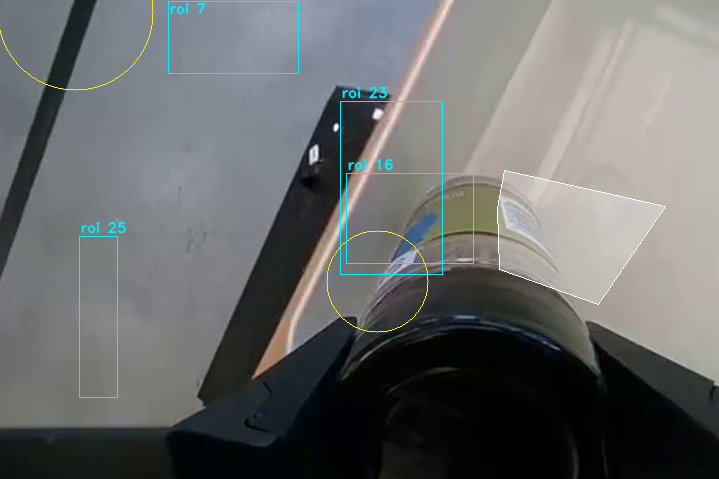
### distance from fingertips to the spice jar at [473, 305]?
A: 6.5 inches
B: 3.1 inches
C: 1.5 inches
C: 1.5 inches

